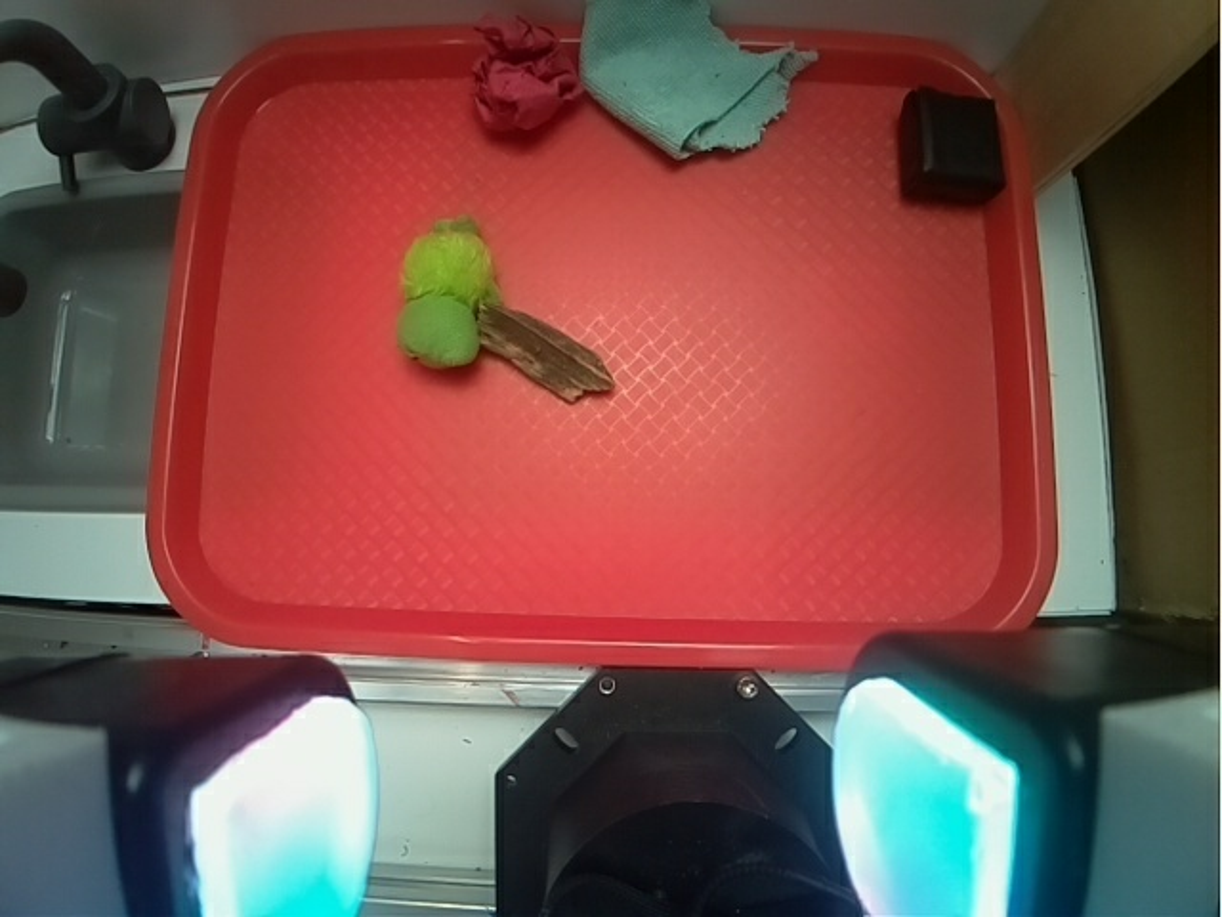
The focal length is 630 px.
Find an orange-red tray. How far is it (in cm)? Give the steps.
Pixel: (766, 516)
Opposite edges: (166, 334), (1046, 356)
Apparent span = sqrt((1046 - 166)^2 + (356 - 334)^2) = 880 px
Real span ≈ 40.9 cm
Distance = focal length * real span / apparent span = 630 * 40.9 / 880 = 29.3 cm
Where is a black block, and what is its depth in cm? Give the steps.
Pixel: (948, 144)
Opposite edges: (951, 94), (951, 201)
Apparent span = 201 - 94 = 107 px
Real span ≈ 5.0 cm
Distance = focal length * real span / apparent span = 630 * 5.0 / 107 = 29.4 cm
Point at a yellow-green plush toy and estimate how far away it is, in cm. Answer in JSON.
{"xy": [442, 293], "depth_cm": 27.1}
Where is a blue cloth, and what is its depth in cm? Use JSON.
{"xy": [688, 75], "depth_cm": 30.0}
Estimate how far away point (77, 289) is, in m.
0.31
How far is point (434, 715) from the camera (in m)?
0.28
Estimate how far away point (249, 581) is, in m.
0.29
